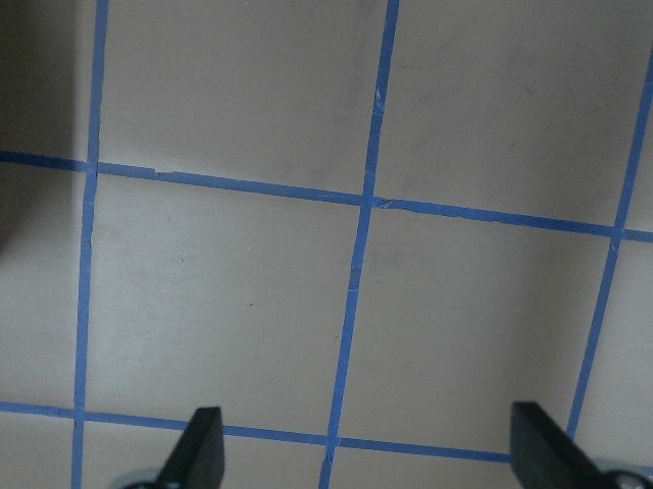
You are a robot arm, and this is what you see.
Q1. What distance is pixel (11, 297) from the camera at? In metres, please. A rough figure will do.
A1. Around 0.44 metres

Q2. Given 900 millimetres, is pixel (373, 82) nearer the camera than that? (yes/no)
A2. Yes

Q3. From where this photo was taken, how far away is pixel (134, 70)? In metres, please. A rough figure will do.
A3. Around 0.41 metres

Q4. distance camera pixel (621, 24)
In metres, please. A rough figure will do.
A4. Around 0.42 metres

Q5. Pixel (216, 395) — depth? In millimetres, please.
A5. Around 467 millimetres

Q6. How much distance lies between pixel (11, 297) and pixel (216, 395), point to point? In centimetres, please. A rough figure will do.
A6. Around 21 centimetres

